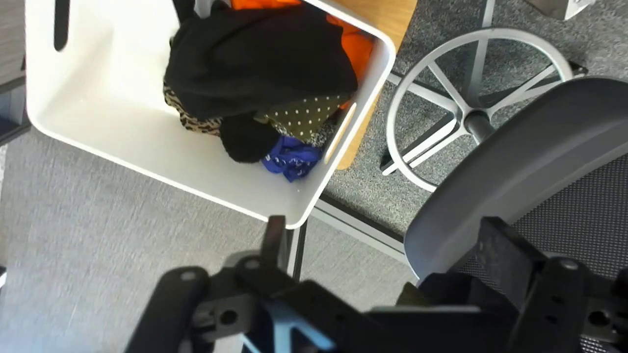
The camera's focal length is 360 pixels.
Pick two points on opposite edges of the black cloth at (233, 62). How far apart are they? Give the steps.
Physical size ≈ 25.0 cm
Edges: (164, 77), (340, 39)
Apparent size = √((340 − 164)² + (77 − 39)²) = 180 px
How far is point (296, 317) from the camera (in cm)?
8.6
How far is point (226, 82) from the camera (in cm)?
46.9
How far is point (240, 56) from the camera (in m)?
0.453
